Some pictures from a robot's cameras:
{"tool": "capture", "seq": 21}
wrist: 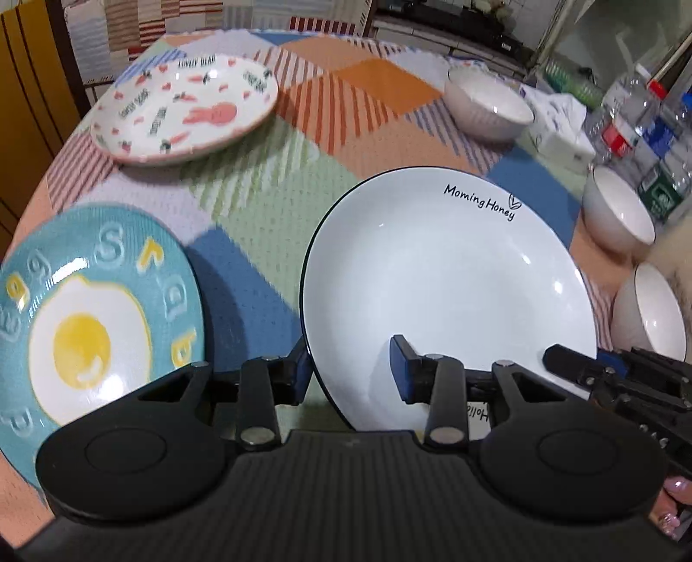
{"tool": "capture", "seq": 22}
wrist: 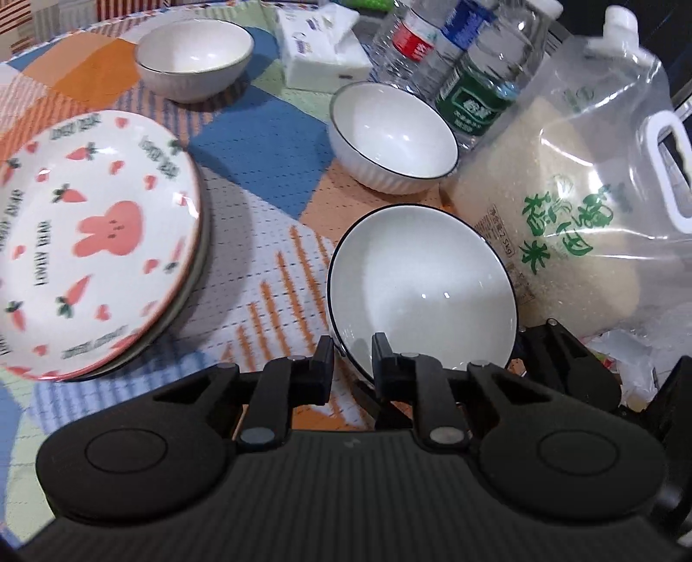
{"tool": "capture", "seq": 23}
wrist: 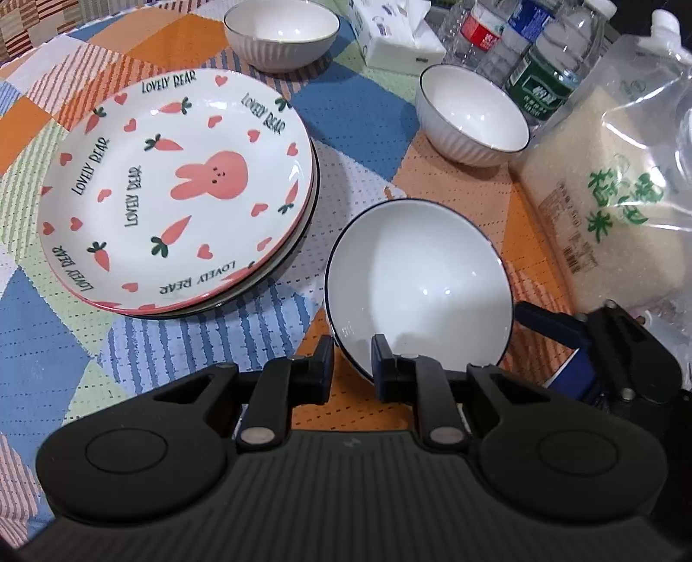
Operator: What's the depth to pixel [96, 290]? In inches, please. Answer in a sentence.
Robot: Seen from the camera, pixel [96, 290] lies at a depth of 5.6 inches.
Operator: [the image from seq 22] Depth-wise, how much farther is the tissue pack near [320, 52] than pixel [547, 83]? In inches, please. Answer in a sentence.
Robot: The extra depth of the tissue pack near [320, 52] over pixel [547, 83] is 3.5 inches.
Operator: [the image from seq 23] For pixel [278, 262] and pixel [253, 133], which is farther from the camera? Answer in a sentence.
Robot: From the camera's viewpoint, the farther of pixel [278, 262] and pixel [253, 133] is pixel [253, 133].
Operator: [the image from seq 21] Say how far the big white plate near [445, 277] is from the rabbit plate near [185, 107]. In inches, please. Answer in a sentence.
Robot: distance from the big white plate near [445, 277] to the rabbit plate near [185, 107] is roughly 12.2 inches
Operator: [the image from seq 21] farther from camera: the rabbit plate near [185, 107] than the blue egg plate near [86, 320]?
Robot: Yes.
